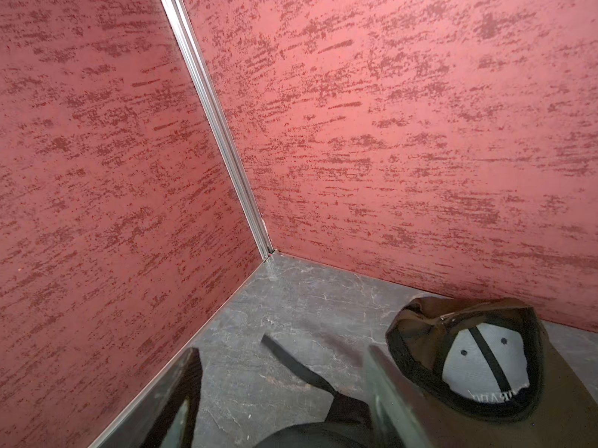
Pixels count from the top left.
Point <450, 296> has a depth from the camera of 21.8 in.
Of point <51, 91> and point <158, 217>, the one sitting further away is point <158, 217>.
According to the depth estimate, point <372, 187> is 20.3 in from the camera.
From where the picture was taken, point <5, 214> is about 14.6 in away.
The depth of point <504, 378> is 15.9 in.
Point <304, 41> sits 17.0 in from the camera.
